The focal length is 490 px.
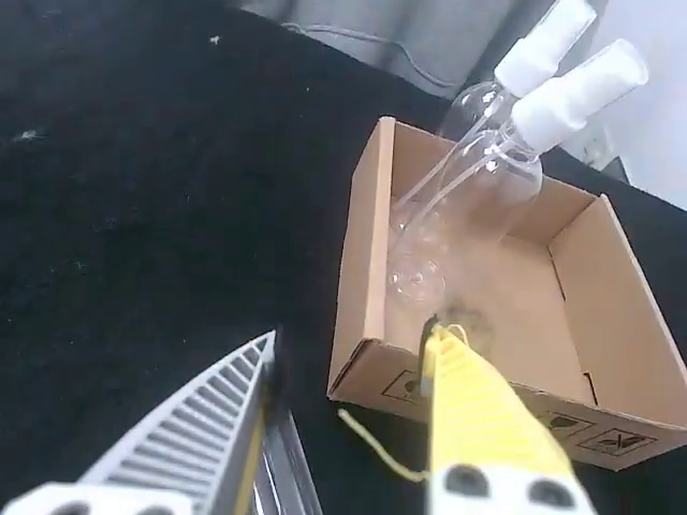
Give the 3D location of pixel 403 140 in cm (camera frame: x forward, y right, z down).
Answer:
(29.1, 4.3, -6.7)

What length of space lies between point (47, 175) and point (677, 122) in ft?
3.959

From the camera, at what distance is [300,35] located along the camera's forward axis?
442mm

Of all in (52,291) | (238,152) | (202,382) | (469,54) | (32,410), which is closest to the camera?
(202,382)

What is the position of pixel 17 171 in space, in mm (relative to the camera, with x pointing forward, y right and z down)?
(251, -162, -41)

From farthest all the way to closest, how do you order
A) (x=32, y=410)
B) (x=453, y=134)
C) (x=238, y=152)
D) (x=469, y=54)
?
1. (x=469, y=54)
2. (x=238, y=152)
3. (x=453, y=134)
4. (x=32, y=410)

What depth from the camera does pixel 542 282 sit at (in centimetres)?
31.5

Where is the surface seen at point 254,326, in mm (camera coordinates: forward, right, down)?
(234, -37, 36)

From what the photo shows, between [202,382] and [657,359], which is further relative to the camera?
[657,359]

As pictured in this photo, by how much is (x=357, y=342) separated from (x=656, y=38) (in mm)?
1356

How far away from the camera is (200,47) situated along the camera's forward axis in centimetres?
37.7

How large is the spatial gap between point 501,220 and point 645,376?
0.103 m

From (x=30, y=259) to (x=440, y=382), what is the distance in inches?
7.84

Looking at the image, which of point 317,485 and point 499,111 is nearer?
point 317,485

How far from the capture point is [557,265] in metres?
0.324

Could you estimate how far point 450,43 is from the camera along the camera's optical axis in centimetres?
59.6

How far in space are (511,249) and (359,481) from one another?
0.634 feet

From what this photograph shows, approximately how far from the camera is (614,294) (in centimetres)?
27.1

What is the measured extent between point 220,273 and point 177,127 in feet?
0.386

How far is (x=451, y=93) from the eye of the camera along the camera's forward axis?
0.649 metres

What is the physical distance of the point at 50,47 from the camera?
1.051 feet

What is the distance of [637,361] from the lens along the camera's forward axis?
0.798 feet

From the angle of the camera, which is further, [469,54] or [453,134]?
[469,54]
